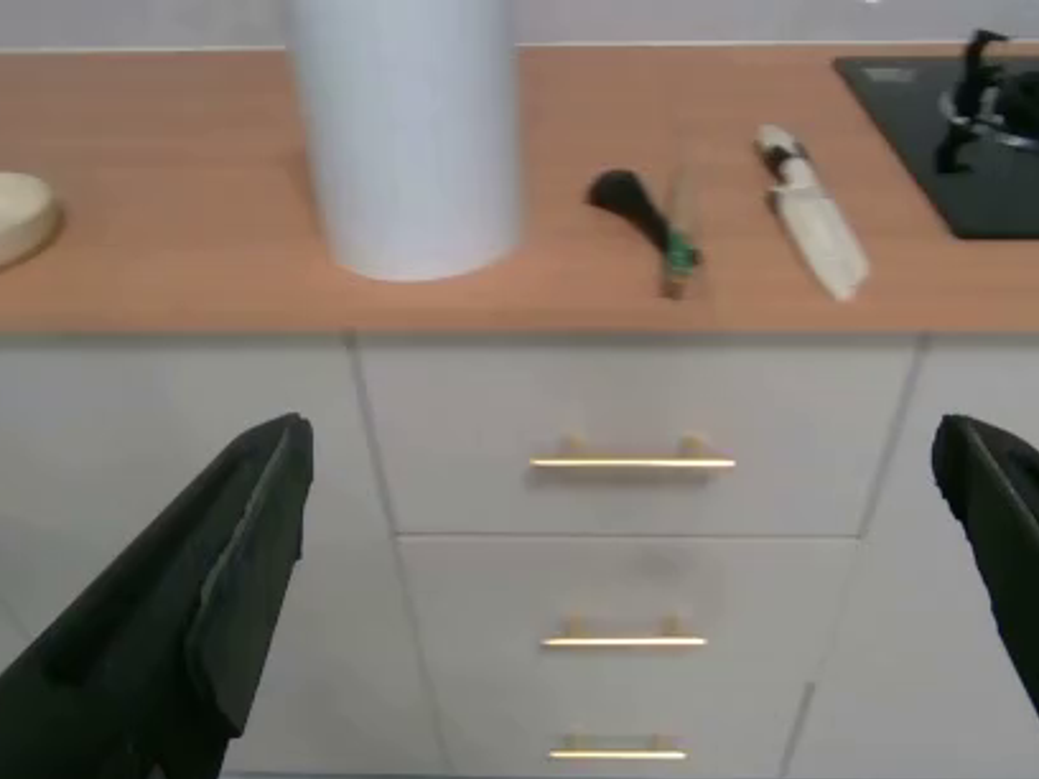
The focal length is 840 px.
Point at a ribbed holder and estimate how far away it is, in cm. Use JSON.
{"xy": [403, 141], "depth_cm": 47.0}
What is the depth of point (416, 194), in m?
0.491
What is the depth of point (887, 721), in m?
0.865
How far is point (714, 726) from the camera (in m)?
0.871
